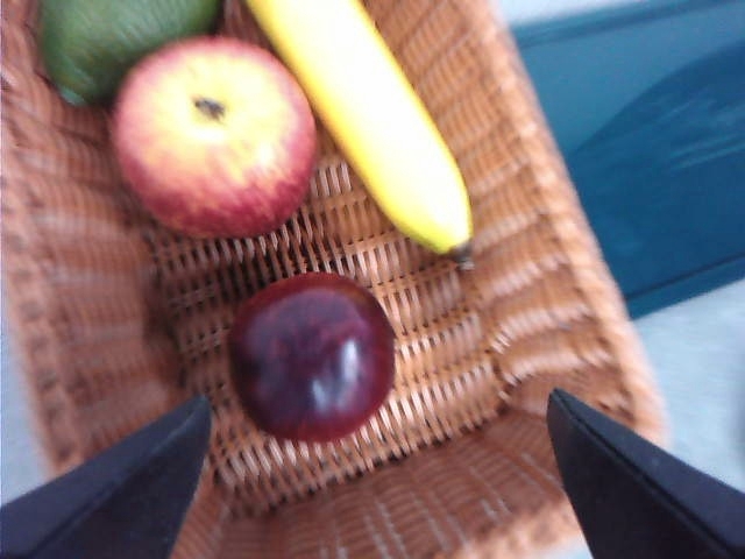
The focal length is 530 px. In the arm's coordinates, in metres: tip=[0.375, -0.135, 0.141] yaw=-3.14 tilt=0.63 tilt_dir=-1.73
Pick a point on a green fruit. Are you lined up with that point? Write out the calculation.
Green fruit: pixel (111, 36)
Going straight down, the gripper lands at: (367, 410)
Offset right in the image ≈ -0.093 m
Offset up in the image ≈ 0.129 m
Image right, in the arm's axes = (cos(yaw), sin(yaw)) = (cos(-3.14), sin(-3.14)) = (-1.000, -0.002)
Image up, in the arm's axes = (-sin(yaw), cos(yaw)) = (0.002, -1.000)
Move = offset right · image right + offset up · image up = -0.093 · (-1.000, -0.002) + 0.129 · (0.002, -1.000) = (0.093, -0.129) m
New position = tip + move = (0.375, -0.135) + (0.093, -0.129) = (0.468, -0.264) m
Length of the move = √(0.093² + (-0.129)²) = 0.159 m
Lined up (within 0.02 m)? 0.159 ≥ 0.02, so no
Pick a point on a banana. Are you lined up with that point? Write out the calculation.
Banana: pixel (367, 122)
Going straight down, the gripper lands at: (367, 410)
Offset right in the image ≈ 0.000 m
Offset up in the image ≈ 0.109 m
Image right, in the arm's axes = (cos(yaw), sin(yaw)) = (cos(-3.14), sin(-3.14)) = (-1.000, -0.002)
Image up, in the arm's axes = (-sin(yaw), cos(yaw)) = (0.002, -1.000)
Move = offset right · image right + offset up · image up = 0.000 · (-1.000, -0.002) + 0.109 · (0.002, -1.000) = (0.000, -0.109) m
New position = tip + move = (0.375, -0.135) + (0.000, -0.109) = (0.375, -0.244) m
Length of the move = √(0.000² + (-0.109)²) = 0.109 m
Lined up (within 0.02 m)? 0.109 ≥ 0.02, so no
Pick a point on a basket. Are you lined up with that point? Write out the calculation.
Basket: pixel (513, 316)
Going straight down, the gripper lands at: (367, 410)
Offset right in the image ≈ 0.065 m
Offset up in the image ≈ 0.039 m
Image right, in the arm's axes = (cos(yaw), sin(yaw)) = (cos(-3.14), sin(-3.14)) = (-1.000, -0.002)
Image up, in the arm's axes = (-sin(yaw), cos(yaw)) = (0.002, -1.000)
Move = offset right · image right + offset up · image up = 0.065 · (-1.000, -0.002) + 0.039 · (0.002, -1.000) = (-0.065, -0.039) m
New position = tip + move = (0.375, -0.135) + (-0.065, -0.039) = (0.310, -0.174) m
Length of the move = √((-0.065)² + (-0.039)²) = 0.076 m
Lined up (within 0.02 m)? 0.076 ≥ 0.02, so no
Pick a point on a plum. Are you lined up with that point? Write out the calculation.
Plum: pixel (311, 355)
Going straight down, the gripper lands at: (367, 410)
Offset right in the image ≈ -0.019 m
Offset up in the image ≈ 0.016 m
Image right, in the arm's axes = (cos(yaw), sin(yaw)) = (cos(-3.14), sin(-3.14)) = (-1.000, -0.002)
Image up, in the arm's axes = (-sin(yaw), cos(yaw)) = (0.002, -1.000)
Move = offset right · image right + offset up · image up = -0.019 · (-1.000, -0.002) + 0.016 · (0.002, -1.000) = (0.019, -0.016) m
New position = tip + move = (0.375, -0.135) + (0.019, -0.016) = (0.394, -0.151) m
Length of the move = √(0.019² + (-0.016)²) = 0.025 m
Lined up (within 0.02 m)? 0.025 ≥ 0.02, so no
